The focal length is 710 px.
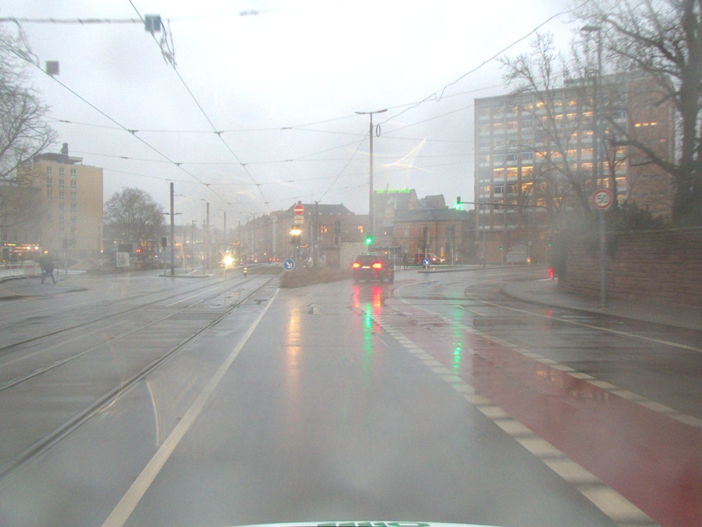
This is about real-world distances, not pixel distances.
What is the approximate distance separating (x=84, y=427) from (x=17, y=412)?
918 mm

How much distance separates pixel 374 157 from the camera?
135 ft

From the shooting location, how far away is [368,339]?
36.8 meters

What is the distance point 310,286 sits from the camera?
37.1m

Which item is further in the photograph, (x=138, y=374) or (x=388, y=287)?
(x=388, y=287)

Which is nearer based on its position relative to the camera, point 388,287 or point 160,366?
point 160,366

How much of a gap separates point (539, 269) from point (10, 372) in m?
17.5

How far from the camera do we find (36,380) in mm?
9146

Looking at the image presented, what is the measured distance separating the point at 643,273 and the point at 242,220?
19.8 metres

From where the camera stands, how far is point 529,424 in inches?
269

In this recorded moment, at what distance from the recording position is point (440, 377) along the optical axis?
925cm

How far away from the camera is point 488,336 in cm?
1447

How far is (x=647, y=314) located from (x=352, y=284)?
1768cm

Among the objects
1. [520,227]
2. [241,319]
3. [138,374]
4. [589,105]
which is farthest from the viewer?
[241,319]

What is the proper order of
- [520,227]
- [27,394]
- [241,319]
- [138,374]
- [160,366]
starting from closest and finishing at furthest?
[27,394] < [138,374] < [160,366] < [520,227] < [241,319]

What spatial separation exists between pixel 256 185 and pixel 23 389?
33289 millimetres

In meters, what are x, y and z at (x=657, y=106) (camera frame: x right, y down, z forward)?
(11.28, -5.50, 26.24)

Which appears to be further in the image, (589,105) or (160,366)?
(589,105)

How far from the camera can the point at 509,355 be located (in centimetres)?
1151

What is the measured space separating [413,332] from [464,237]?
1941 inches

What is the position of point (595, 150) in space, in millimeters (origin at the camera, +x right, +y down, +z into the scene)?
(7732, -3391, 22559)

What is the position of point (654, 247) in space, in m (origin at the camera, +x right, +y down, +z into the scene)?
(10.29, -0.50, 24.19)

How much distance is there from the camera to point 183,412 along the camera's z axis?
7001 mm
